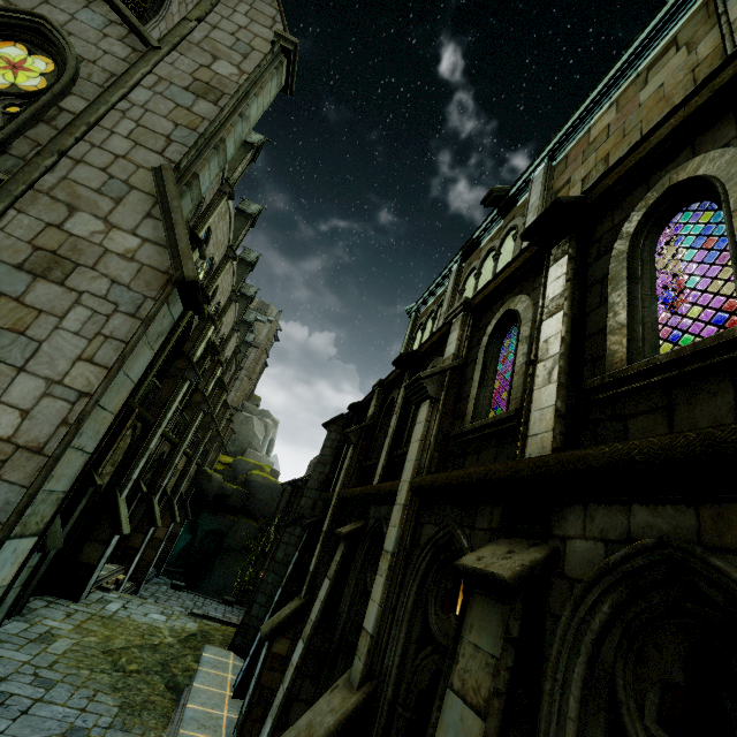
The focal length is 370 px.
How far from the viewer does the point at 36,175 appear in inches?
223

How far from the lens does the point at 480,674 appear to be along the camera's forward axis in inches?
105

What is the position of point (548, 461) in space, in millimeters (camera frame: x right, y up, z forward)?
(1494, -768, 3055)

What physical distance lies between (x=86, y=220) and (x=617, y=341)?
7.39m

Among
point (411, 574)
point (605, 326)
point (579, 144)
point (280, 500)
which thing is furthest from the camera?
point (280, 500)

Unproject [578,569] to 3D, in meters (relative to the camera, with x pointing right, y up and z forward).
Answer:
(1.50, -1.44, 2.63)

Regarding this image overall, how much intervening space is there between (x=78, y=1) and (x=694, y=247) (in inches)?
476

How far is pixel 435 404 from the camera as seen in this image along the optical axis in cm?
614

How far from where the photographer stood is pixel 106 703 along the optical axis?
8.32m

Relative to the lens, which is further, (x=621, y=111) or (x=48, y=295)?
(x=621, y=111)

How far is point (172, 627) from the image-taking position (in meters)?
13.9

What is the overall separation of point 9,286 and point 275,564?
12005mm

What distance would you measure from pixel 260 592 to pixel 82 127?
14075 mm

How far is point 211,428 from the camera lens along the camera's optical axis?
27.6 meters

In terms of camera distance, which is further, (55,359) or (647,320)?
(55,359)

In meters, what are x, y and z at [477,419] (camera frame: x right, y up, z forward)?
(1.60, -0.76, 5.43)

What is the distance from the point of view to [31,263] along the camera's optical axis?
5.30 metres

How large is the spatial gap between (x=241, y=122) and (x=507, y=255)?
7.36 metres

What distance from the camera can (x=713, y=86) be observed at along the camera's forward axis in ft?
11.0

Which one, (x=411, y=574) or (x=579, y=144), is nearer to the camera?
(x=411, y=574)

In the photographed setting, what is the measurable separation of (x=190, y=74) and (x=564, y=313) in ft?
27.7

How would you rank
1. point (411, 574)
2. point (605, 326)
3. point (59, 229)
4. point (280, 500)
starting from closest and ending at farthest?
point (605, 326) < point (411, 574) < point (59, 229) < point (280, 500)

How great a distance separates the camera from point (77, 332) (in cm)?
518
